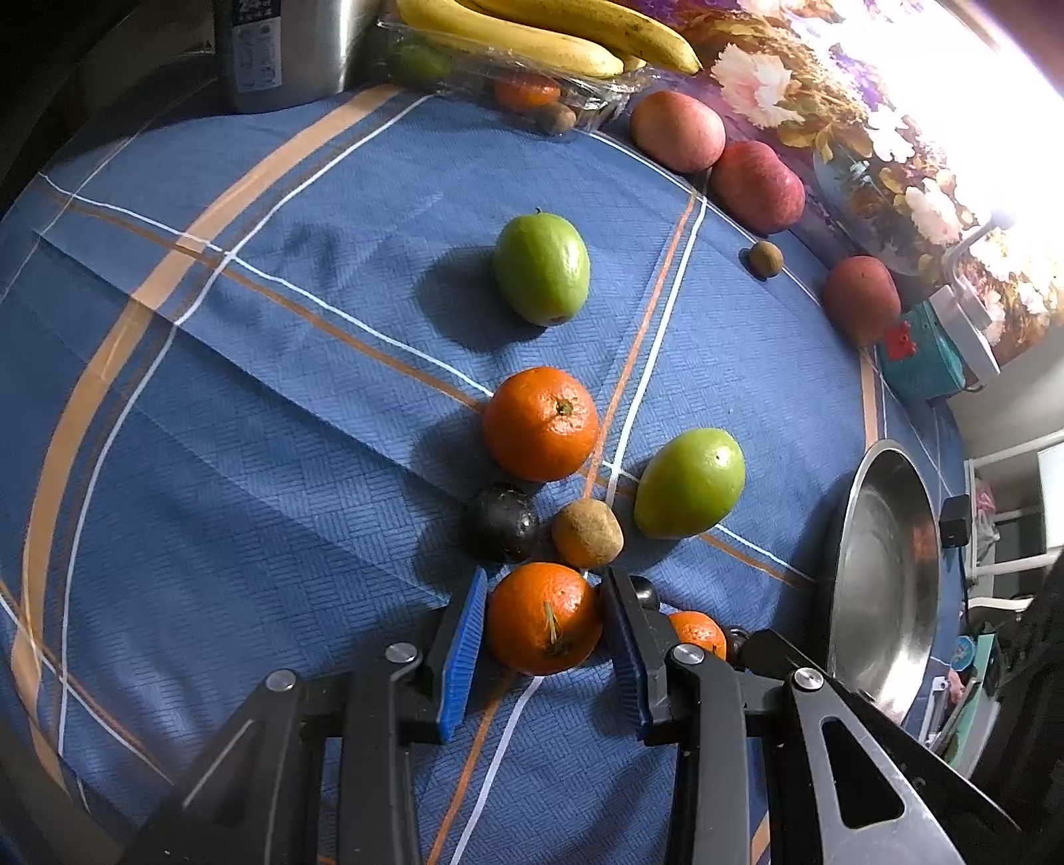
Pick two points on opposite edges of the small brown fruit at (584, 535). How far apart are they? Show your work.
Physical size ~ 2.4 cm
Edge pixels: (555, 548), (617, 521)
Apparent size = sqrt((617 - 555)**2 + (548 - 521)**2) = 68 px
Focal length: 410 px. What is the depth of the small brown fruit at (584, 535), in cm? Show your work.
Distance from the camera = focal length * physical size / apparent size = 410 * 2.4 / 68 = 14.5 cm
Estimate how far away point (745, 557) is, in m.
0.179
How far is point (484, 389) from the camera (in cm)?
15.3
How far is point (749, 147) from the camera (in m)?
0.201
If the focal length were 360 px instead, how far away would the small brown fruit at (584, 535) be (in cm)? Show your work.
Distance from the camera = focal length * physical size / apparent size = 360 * 2.4 / 68 = 12.7 cm
